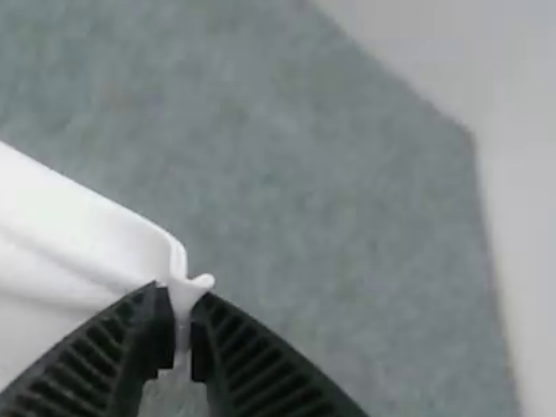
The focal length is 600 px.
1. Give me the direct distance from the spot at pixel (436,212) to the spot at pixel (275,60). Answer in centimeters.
19.4 cm.
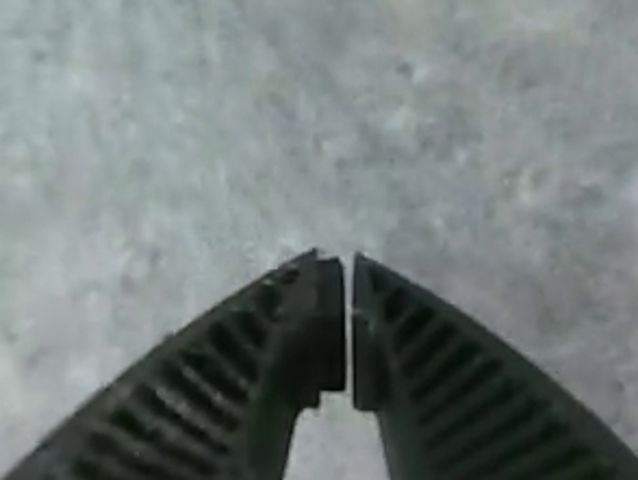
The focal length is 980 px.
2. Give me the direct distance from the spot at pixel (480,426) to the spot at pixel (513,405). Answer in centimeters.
0.4 cm.
